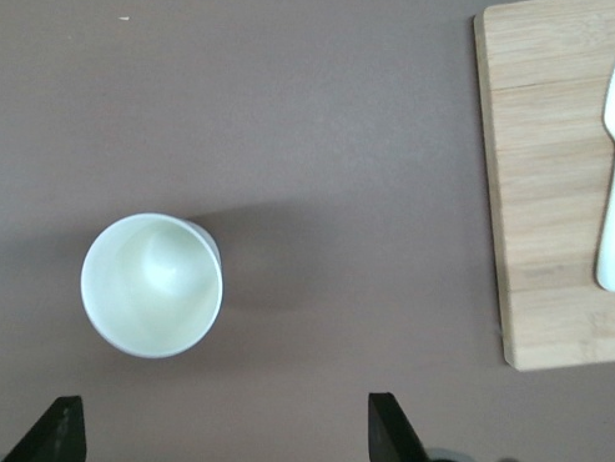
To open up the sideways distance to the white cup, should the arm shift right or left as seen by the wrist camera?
Right.
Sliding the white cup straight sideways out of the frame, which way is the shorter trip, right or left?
Left.
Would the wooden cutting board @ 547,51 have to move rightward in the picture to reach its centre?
No.
